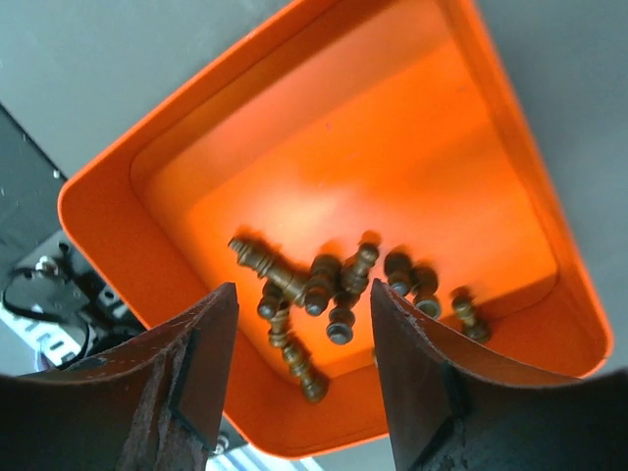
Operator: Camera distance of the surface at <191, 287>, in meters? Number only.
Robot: 0.229
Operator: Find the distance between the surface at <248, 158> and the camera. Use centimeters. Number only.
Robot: 20.2
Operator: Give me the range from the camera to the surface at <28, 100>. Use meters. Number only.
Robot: 0.209
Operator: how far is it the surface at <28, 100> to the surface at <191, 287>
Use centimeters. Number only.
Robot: 13.6
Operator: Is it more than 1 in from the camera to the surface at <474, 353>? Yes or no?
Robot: Yes.
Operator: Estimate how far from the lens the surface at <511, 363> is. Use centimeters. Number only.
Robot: 7.7
